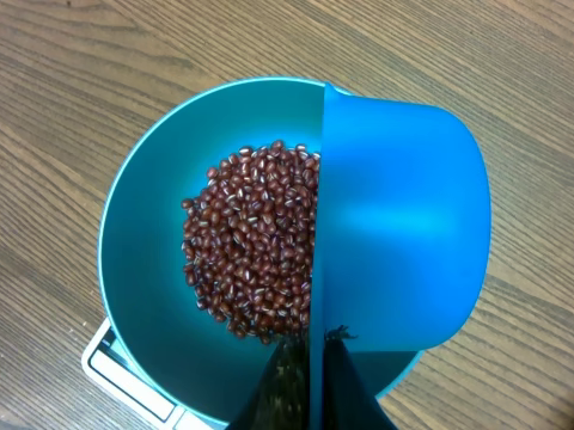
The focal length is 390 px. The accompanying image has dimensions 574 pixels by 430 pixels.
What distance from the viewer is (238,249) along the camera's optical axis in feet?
0.75

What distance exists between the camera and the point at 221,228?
0.23m

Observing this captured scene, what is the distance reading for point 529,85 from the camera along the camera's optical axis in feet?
0.92

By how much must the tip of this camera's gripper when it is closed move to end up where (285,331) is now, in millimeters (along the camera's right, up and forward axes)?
(-9, -35, 139)

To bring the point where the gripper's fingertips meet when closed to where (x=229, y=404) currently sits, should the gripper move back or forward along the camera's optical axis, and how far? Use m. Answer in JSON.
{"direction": "forward", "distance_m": 0.094}

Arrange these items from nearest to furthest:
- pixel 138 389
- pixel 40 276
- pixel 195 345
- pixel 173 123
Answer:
pixel 173 123, pixel 195 345, pixel 138 389, pixel 40 276

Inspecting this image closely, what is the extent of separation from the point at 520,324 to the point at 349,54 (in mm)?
237

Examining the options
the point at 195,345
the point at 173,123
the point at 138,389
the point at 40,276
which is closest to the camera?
the point at 173,123

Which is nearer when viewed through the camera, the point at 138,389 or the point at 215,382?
the point at 215,382

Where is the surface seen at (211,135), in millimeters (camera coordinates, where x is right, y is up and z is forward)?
(-41, 44, 218)

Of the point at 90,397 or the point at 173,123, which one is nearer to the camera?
the point at 173,123

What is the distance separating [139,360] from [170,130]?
110 mm

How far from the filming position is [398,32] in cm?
29.1

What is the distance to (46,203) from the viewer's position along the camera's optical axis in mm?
301

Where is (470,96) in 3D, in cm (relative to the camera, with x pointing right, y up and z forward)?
(13.9, 9.0, 28.2)

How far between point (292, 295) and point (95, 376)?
0.15 m

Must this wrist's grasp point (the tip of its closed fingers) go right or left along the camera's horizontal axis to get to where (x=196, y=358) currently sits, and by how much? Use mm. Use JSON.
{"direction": "left", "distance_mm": 55}

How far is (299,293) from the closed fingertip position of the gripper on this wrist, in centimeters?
13.3

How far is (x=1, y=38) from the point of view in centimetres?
31.5

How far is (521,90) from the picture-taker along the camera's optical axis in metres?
0.28

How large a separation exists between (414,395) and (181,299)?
0.17 metres

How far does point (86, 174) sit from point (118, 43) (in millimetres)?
104

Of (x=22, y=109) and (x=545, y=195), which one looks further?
(x=22, y=109)

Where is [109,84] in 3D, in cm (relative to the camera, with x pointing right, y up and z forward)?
(-13.4, 10.0, 30.5)

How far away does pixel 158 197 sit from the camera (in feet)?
0.71

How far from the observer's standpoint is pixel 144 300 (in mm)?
207

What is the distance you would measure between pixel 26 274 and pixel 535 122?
1.289 feet
